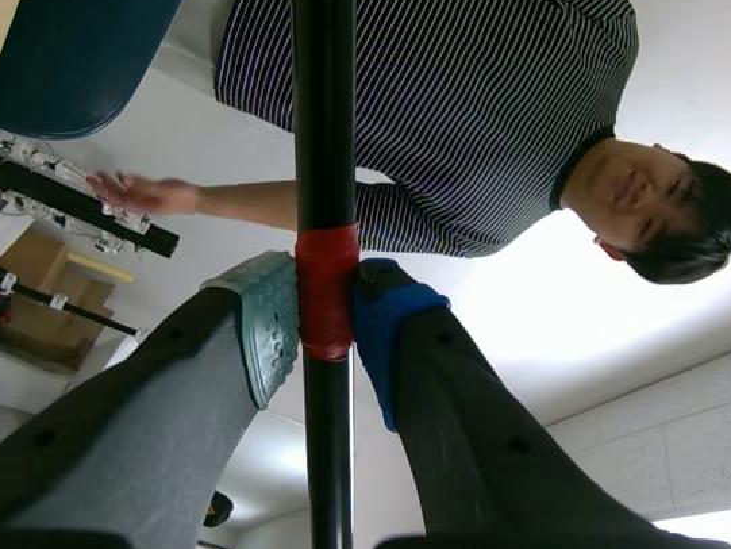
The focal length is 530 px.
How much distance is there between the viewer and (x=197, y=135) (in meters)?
1.648

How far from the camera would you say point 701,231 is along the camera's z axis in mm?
692

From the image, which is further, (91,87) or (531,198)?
(531,198)

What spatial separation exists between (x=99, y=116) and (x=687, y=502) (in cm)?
202.2

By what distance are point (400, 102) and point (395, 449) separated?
246.8cm

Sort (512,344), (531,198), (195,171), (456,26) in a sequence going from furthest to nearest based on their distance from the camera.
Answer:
(512,344) → (195,171) → (531,198) → (456,26)

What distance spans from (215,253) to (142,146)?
21.67 inches

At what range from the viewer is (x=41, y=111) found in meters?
0.475

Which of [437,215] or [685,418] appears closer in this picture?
[437,215]

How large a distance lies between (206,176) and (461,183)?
1.237 m

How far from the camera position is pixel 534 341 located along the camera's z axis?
2038 mm

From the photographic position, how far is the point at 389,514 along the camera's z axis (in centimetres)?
274.4

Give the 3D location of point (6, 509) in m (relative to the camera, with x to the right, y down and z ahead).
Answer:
(-0.036, 0.023, 0.054)

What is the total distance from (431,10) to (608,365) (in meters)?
1.793

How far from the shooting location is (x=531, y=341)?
2043 millimetres

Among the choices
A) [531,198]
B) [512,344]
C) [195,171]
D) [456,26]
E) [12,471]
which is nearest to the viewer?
[12,471]

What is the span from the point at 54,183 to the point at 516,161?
1.511 metres

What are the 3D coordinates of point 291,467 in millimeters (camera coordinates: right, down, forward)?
(-375, 974, 2706)

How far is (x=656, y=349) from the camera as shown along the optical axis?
1.895 meters

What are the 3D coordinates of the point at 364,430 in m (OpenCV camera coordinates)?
(-0.007, 0.818, 2.802)

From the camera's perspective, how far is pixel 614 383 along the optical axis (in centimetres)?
214.5

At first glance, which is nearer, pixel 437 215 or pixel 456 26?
pixel 456 26

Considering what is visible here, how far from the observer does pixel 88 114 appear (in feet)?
1.636
